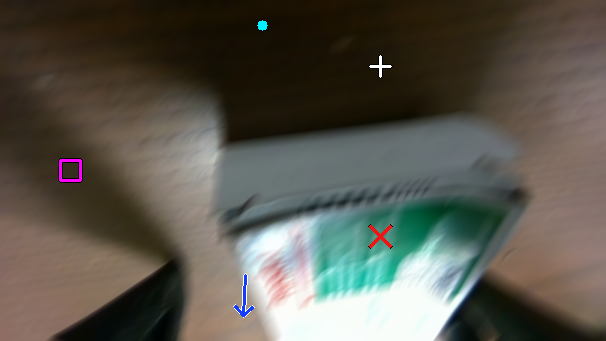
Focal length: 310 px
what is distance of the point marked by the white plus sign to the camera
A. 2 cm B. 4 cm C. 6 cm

C. 6 cm

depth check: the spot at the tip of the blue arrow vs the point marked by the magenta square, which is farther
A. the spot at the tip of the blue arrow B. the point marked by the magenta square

A. the spot at the tip of the blue arrow

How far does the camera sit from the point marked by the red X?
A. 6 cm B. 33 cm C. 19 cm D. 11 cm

A. 6 cm

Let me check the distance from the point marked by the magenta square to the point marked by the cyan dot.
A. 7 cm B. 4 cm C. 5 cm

C. 5 cm

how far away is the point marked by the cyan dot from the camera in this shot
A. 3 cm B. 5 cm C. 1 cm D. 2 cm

B. 5 cm

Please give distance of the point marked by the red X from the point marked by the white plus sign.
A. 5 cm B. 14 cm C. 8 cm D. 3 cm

D. 3 cm

